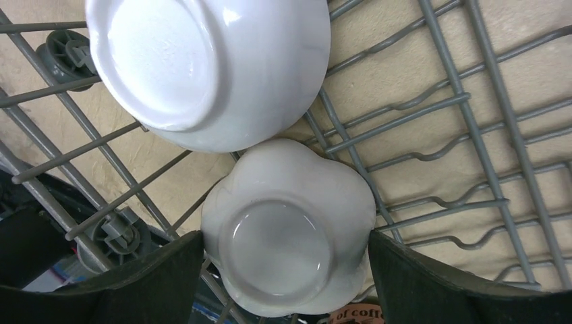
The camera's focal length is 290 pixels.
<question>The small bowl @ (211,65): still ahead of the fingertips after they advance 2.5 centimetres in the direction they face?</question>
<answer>nope</answer>
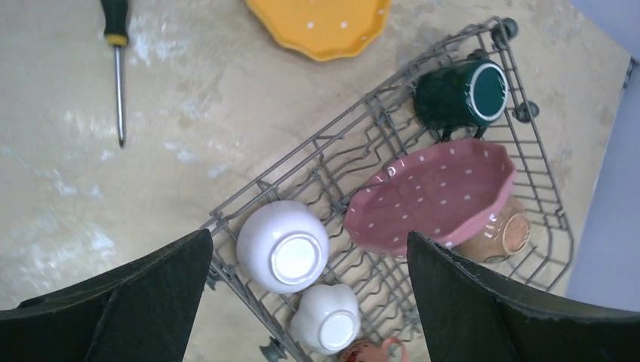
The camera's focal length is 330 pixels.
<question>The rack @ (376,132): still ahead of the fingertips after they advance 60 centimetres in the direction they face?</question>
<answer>nope</answer>
